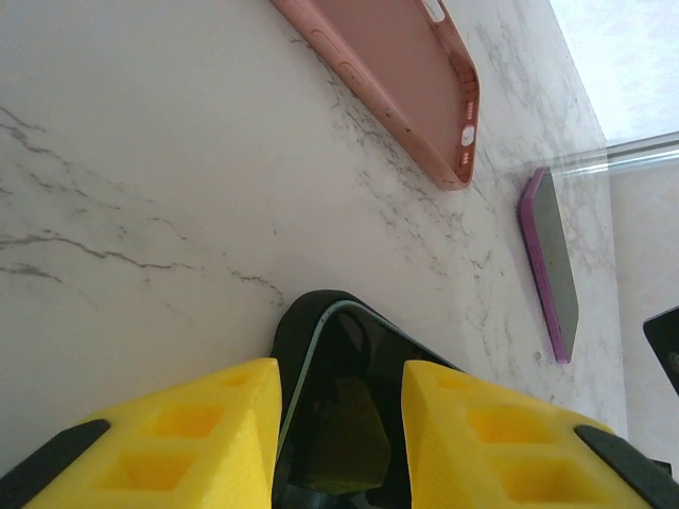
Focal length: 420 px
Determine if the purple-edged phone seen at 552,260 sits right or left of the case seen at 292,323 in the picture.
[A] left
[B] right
[B] right
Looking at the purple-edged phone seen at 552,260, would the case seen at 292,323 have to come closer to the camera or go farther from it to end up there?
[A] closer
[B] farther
[B] farther
